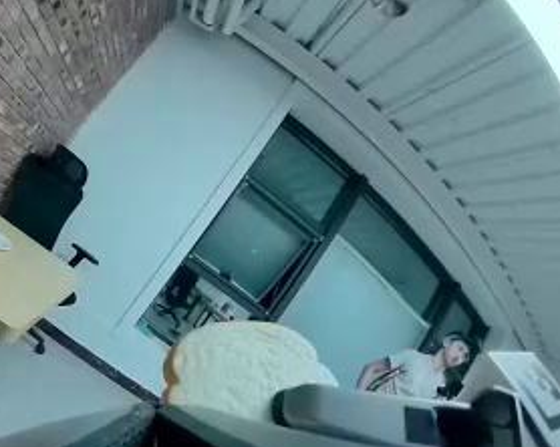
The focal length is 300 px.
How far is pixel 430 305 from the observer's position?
3.608 metres

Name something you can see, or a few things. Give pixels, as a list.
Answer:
- bread [248,367]

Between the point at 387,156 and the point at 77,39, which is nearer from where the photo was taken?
the point at 77,39

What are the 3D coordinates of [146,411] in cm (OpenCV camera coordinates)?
(-4.1, 6.5, 8.5)

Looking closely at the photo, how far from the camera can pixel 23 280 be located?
1.645 ft

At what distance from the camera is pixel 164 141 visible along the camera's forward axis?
81.31 inches

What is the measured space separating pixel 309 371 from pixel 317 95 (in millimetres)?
2718

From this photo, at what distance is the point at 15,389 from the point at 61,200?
120.1 centimetres

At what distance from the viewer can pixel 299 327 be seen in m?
2.755

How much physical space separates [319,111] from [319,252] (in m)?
1.204

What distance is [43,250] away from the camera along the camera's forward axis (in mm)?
802

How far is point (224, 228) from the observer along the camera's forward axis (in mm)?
2616

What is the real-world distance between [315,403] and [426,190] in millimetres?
3194

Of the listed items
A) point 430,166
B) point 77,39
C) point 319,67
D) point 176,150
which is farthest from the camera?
point 430,166

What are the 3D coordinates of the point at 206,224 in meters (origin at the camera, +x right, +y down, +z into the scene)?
(-0.514, 0.004, 2.153)

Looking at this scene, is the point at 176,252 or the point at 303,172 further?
the point at 303,172

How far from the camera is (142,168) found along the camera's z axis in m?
1.987

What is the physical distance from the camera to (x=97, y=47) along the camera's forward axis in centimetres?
140.7
